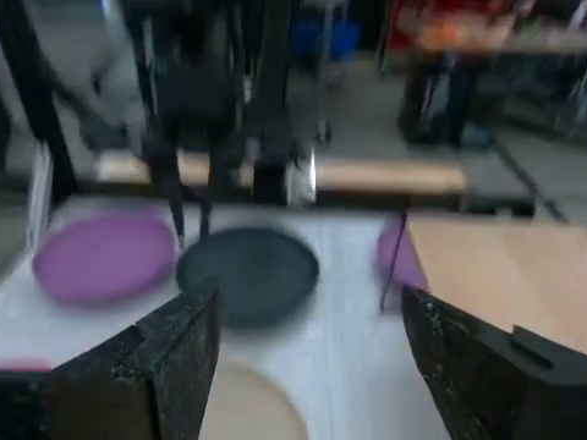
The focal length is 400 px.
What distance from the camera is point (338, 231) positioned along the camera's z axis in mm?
640

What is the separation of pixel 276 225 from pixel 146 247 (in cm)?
19.8

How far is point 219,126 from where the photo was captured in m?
0.311

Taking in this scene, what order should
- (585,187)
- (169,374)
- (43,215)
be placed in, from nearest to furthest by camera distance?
1. (169,374)
2. (43,215)
3. (585,187)

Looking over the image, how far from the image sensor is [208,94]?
293mm

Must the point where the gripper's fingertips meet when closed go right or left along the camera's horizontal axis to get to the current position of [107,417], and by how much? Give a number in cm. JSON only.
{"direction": "left", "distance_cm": 2.6}

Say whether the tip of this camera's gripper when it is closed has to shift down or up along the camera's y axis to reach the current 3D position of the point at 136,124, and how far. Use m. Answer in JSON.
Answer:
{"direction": "up", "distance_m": 0.098}

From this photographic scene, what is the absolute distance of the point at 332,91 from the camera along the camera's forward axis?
3.614 metres

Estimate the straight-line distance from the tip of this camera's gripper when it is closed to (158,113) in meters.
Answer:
0.244

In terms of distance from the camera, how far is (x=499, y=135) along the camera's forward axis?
3012 millimetres

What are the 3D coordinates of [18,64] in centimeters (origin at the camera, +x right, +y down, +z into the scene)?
(-38.7, -22.0, 53.0)

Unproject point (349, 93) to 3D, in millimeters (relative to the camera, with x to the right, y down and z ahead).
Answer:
(491, -1131, 3579)

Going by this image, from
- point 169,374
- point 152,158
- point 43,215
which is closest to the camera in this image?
point 169,374

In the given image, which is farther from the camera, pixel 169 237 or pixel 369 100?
pixel 369 100

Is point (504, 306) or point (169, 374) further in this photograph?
point (504, 306)

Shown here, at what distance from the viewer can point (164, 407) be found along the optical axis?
0.064 meters

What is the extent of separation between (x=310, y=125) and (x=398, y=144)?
0.652 meters

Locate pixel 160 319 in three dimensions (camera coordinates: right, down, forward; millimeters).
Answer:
(-26, 20, 76)

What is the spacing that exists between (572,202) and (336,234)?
88.51 inches

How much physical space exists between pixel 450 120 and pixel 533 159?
595mm

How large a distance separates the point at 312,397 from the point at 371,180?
1.481 feet

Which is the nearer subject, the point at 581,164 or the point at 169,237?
the point at 169,237

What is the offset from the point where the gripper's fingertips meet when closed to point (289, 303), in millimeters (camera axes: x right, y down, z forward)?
(-9, 88, 397)

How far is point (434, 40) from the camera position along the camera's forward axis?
253.3 cm

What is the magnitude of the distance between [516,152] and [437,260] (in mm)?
2837

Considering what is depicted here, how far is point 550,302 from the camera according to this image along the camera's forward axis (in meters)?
0.339

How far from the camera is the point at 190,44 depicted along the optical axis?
0.321 metres
